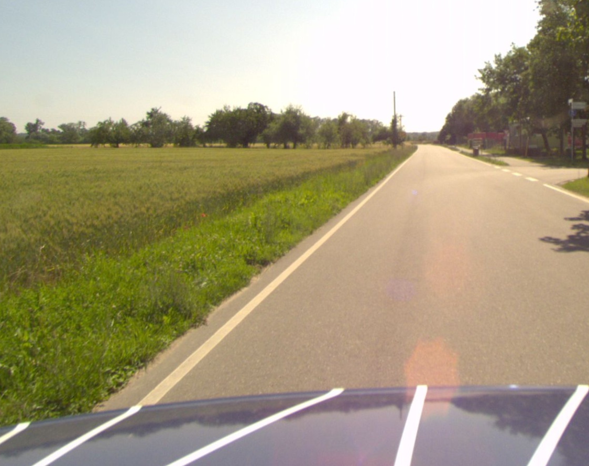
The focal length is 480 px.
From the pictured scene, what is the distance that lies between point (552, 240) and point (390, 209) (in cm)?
516

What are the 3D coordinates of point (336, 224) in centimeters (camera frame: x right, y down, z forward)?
(98, -17, 1031)

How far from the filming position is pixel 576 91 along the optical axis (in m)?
32.3

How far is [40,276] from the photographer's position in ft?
21.8

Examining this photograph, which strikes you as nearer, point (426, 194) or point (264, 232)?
point (264, 232)

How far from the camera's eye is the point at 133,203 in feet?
33.1

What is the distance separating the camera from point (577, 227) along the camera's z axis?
8051 mm

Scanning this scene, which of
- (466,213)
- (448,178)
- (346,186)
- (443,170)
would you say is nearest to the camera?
(466,213)

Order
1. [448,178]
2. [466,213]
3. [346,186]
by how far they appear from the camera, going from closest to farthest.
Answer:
[466,213] → [346,186] → [448,178]

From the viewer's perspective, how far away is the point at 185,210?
9530 millimetres

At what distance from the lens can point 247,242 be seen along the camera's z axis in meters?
7.82

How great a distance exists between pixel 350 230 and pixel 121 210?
12.9ft

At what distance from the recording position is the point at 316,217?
33.5 feet

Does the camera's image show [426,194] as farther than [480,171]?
No

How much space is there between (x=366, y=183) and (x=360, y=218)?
6.26 meters

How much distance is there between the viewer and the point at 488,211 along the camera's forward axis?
1056 cm

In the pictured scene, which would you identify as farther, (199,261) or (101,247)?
(101,247)

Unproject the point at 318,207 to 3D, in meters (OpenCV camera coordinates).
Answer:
(0.68, -0.59, 11.42)

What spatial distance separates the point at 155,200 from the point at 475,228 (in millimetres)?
6236

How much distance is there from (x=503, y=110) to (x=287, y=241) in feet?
161

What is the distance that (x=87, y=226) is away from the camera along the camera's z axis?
8.05 meters

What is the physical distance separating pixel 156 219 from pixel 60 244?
1892mm

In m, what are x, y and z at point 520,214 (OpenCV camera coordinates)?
(5.09, -0.32, 9.99)
